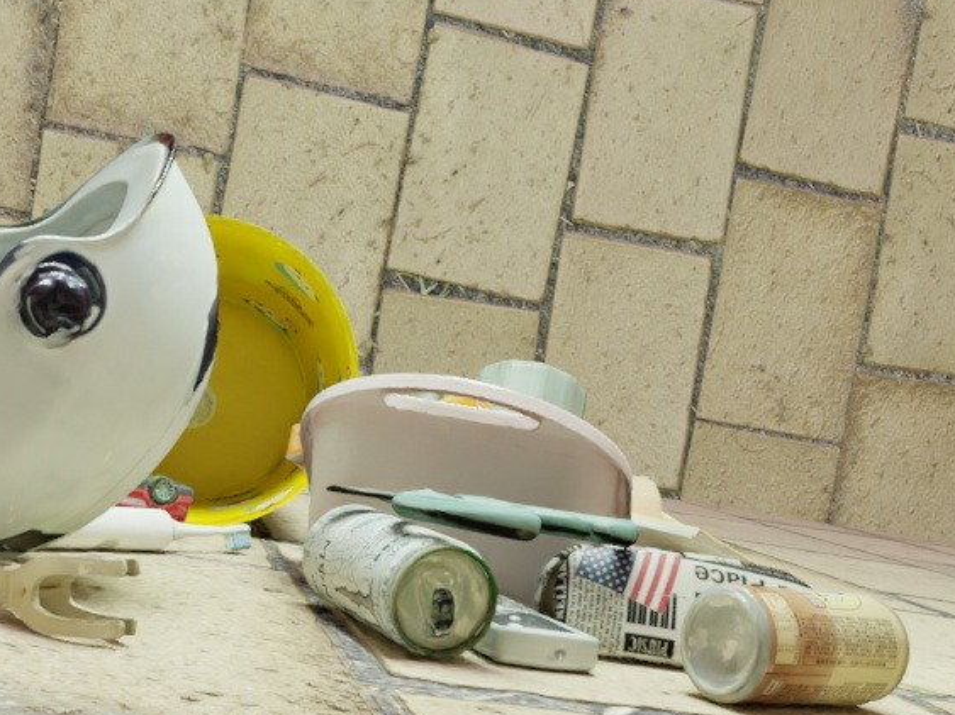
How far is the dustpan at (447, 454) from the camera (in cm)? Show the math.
Edge pixels: (304, 412), (628, 517)
Physical span across the line of sight ≈ 21.7 cm
Apparent span = √((628 - 304)² + (517 - 412)²) = 341 px
Focal length ≈ 1560 px
Distance = focal length × physical span / apparent span = 1560 × 21.7 / 341 = 99.3 cm
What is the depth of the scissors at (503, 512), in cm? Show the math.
Edge pixels: (331, 490), (639, 537)
Physical span across the line of sight ≈ 16.5 cm
Apparent span = √((639 - 331)² + (537 - 490)²) = 312 px
Distance = focal length × physical span / apparent span = 1560 × 16.5 / 312 = 82.5 cm
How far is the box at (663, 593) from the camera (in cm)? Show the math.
Edge pixels: (563, 551), (803, 586)
Physical span across the line of sight ≈ 13.4 cm
Apparent span = √((803 - 563)² + (586 - 551)²) = 243 px
Distance = focal length × physical span / apparent span = 1560 × 13.4 / 243 = 86.0 cm
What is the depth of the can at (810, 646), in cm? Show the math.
Edge pixels: (682, 644), (910, 647)
Physical span across the line of sight ≈ 11.5 cm
Apparent span = √((910 - 682)² + (647 - 644)²) = 228 px
Distance = focal length × physical span / apparent span = 1560 × 11.5 / 228 = 78.7 cm
